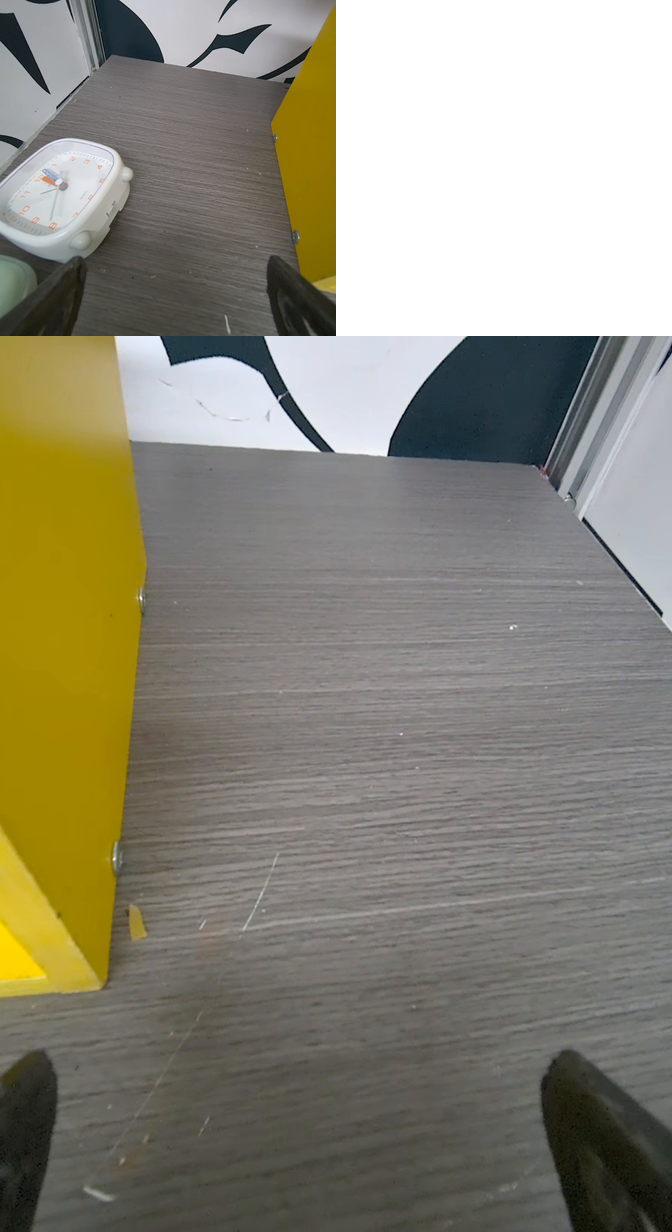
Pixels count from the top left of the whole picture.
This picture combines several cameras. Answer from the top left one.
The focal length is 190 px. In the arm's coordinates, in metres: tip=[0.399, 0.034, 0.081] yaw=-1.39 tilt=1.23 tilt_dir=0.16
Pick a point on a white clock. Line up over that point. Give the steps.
White clock: at (55, 197)
Where the gripper would land: (166, 298)
Error right in the picture ≈ -0.089 m
Error up in the picture ≈ 0.053 m
Picture right, in the arm's axes = (cos(yaw), sin(yaw)) = (cos(-1.39), sin(-1.39)) = (0.180, -0.984)
Picture up, in the arm's axes = (-sin(yaw), cos(yaw)) = (0.984, 0.180)
Move = error right * picture right + error up * picture up = -0.089 * (0.180, -0.984) + 0.053 * (0.984, 0.180) = (0.036, 0.097) m
Goal = tip + move = (0.399, 0.034) + (0.036, 0.097) = (0.435, 0.131) m
Distance to move = sqrt(0.036^2 + 0.097^2) = 0.103 m
Lined up to begin with (within 0.02 m)? 0.103 >= 0.02, so no
